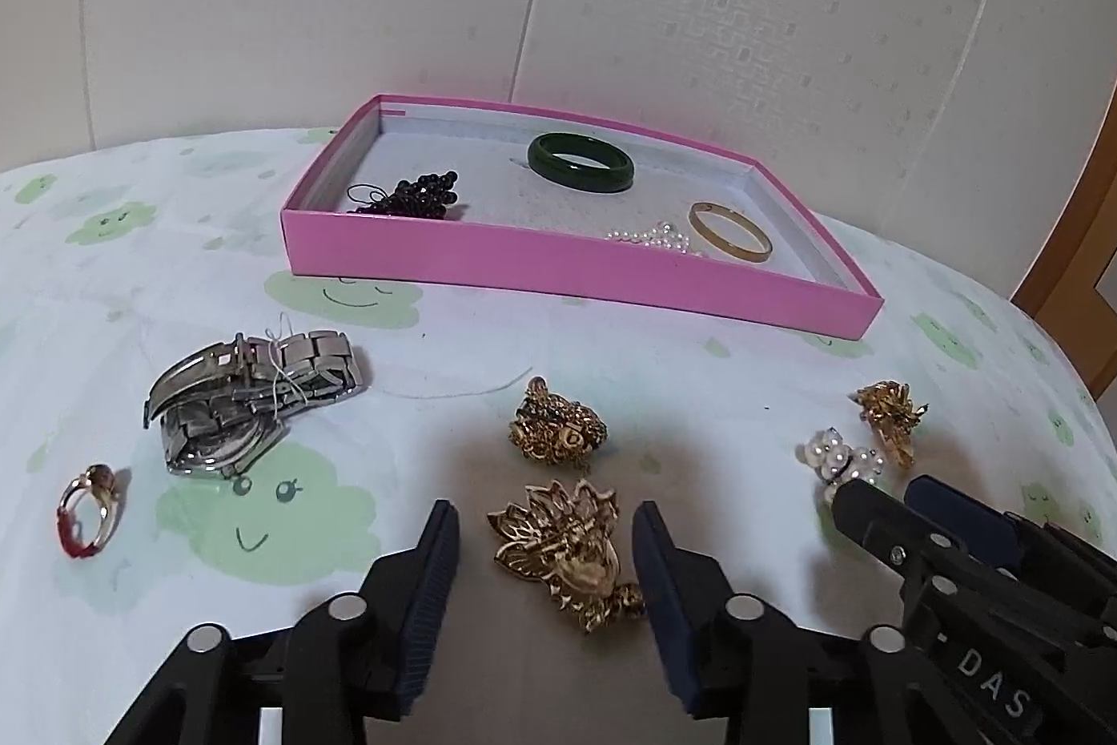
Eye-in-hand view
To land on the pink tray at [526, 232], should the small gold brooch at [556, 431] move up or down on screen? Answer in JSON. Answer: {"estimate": "up"}
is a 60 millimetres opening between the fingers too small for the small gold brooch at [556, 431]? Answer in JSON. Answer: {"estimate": false}
